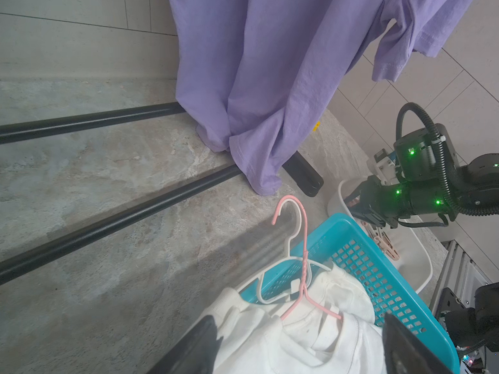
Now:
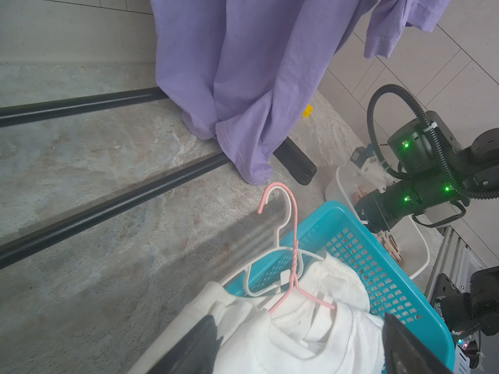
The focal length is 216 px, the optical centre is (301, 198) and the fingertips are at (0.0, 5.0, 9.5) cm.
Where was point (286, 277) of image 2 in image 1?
[296, 285]
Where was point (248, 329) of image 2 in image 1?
[262, 334]
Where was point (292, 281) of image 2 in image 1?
[301, 290]
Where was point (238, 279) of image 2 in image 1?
[251, 286]
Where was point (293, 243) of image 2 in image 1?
[302, 253]
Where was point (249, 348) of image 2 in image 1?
[262, 353]
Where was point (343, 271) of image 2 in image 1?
[349, 282]
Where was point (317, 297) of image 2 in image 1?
[324, 307]
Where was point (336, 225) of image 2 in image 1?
[343, 237]
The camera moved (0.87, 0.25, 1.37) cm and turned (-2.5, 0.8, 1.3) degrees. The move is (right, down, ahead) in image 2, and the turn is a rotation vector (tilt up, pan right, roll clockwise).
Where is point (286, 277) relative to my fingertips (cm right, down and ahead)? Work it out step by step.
Match in image 1: (296, 285)
Lens distortion: small
Corrected for the turn = (296, 285) rotated by (2.5, -0.8, -1.3) degrees = (295, 274)
Parallax in x = 295 - 286 = 9 px, too small to triangulate
Estimated depth ≈ 22.3 cm
Right of the camera ≈ -1.5 cm
Down from the camera ≈ 7.6 cm
From the fingertips = (right, down, depth) - fingertips = (-1.5, 7.6, 22.3) - (0.0, 5.0, 9.5) = (-1.5, 2.6, 12.8) cm
Would closing now pinch that exact spot? no
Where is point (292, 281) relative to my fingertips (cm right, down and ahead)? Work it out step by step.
Match in image 1: (301, 290)
Lens distortion: small
Corrected for the turn = (301, 290) rotated by (2.5, -0.8, -1.3) degrees = (300, 279)
Parallax in x = 300 - 292 = 8 px, too small to triangulate
Estimated depth ≈ 22.3 cm
Right of the camera ≈ -0.9 cm
Down from the camera ≈ 8.1 cm
From the fingertips = (right, down, depth) - fingertips = (-0.9, 8.1, 22.3) - (0.0, 5.0, 9.5) = (-0.9, 3.1, 12.8) cm
Would closing now pinch that exact spot? no
